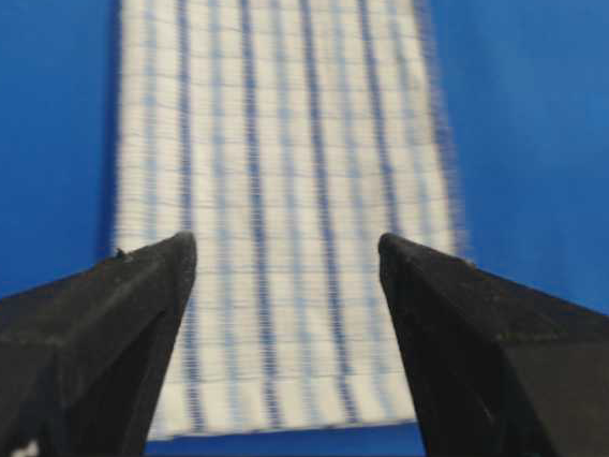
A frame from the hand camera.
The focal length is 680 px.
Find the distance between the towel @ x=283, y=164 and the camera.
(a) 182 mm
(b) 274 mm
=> b
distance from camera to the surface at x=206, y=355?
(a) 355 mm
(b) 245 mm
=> b
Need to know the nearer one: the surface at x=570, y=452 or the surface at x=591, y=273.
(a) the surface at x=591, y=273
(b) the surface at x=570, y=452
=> b
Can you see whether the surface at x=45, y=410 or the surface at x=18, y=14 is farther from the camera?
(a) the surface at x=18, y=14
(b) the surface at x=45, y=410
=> a
